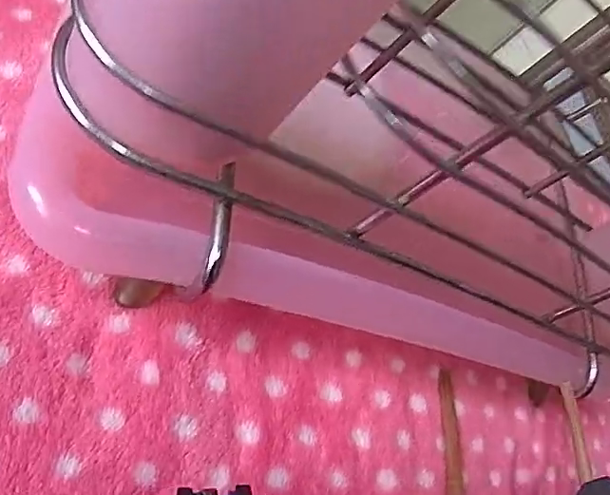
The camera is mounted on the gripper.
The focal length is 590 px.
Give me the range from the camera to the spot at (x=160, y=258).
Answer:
Approximately 13.4 centimetres.
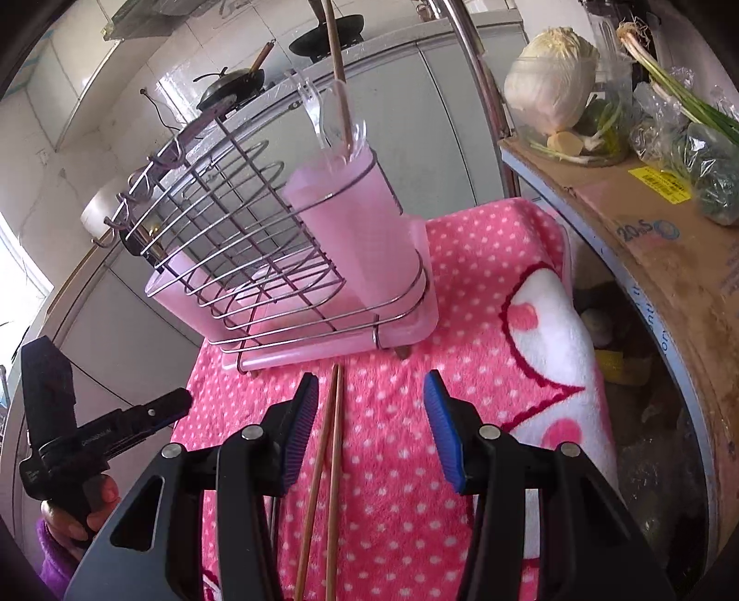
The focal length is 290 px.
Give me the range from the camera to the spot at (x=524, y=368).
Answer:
Approximately 19.2 centimetres.
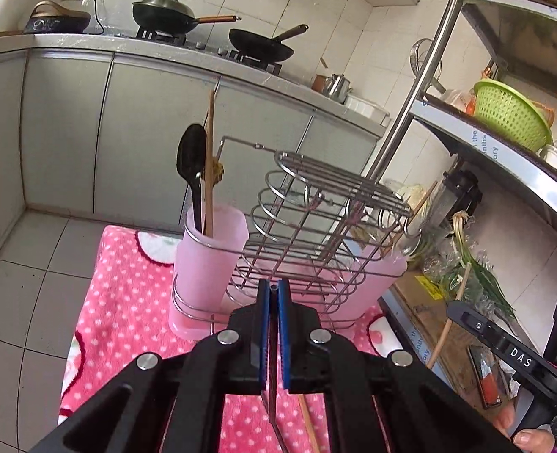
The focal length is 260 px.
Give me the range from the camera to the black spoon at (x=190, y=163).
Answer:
Approximately 20.3 centimetres.
